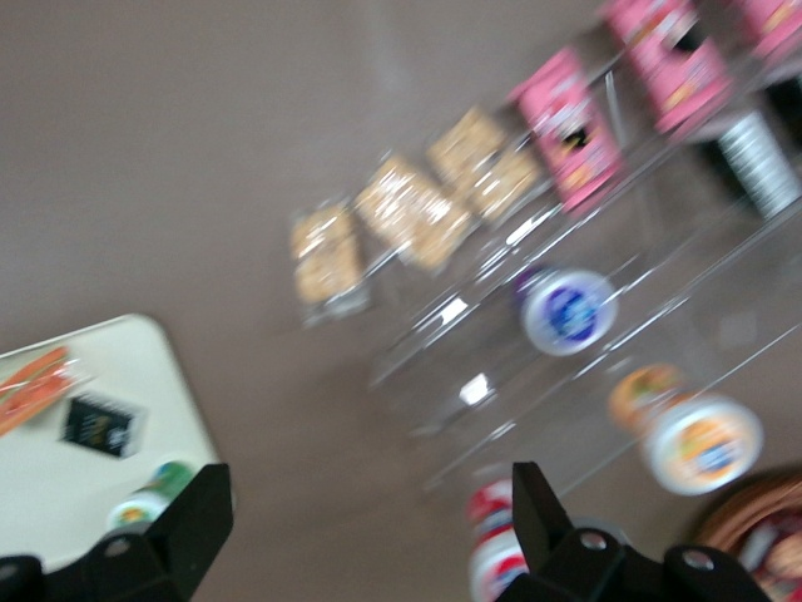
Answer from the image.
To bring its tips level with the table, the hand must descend 36.7 cm.
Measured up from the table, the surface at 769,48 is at 5.0 cm.
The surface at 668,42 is 6.8 cm above the table.
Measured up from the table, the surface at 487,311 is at 0.0 cm.
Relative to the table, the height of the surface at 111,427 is 3.0 cm.
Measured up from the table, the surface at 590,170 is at 6.6 cm.
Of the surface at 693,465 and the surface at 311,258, the surface at 311,258 is lower.
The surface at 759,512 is 4.6 cm above the table.
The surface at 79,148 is 0.0 cm above the table.
